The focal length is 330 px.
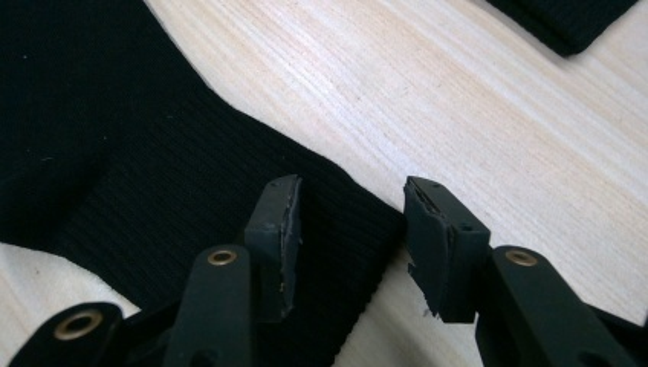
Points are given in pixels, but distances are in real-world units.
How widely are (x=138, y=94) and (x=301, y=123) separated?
6.3 cm

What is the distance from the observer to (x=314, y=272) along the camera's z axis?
91 mm

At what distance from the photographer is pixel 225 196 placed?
9.9cm

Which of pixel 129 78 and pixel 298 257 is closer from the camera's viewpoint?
pixel 298 257

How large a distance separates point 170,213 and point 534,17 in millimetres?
157

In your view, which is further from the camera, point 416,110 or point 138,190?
point 416,110

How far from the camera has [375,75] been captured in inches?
5.21

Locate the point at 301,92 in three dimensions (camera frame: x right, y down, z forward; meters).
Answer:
(-0.008, -0.036, 0.131)

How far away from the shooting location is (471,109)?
0.415 ft

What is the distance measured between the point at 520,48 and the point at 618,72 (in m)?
0.04

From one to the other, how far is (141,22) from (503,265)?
0.16 meters

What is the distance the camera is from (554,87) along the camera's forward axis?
12.8 cm

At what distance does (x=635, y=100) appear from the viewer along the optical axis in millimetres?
126

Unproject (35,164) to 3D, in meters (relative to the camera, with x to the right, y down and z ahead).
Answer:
(-0.090, -0.006, 0.104)

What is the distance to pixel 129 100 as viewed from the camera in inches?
4.61

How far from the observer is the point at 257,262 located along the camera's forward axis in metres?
0.07
